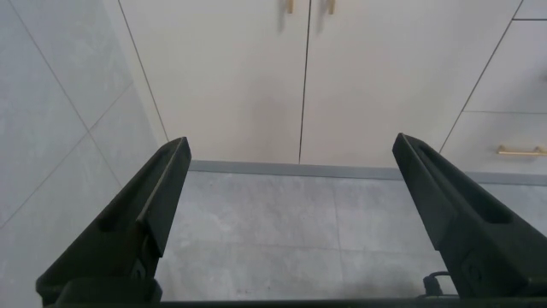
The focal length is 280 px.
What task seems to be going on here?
The gripper is empty and facing closed cabinet doors, perhaps to approach or open them, but the exact task isn't clear.
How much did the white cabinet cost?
The photo can't show what the cabinet cost, so I can't tell.
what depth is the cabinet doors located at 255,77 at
0.676 metres.
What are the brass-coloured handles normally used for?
They are normally used for pulling open the doors and drawers they are attached to.
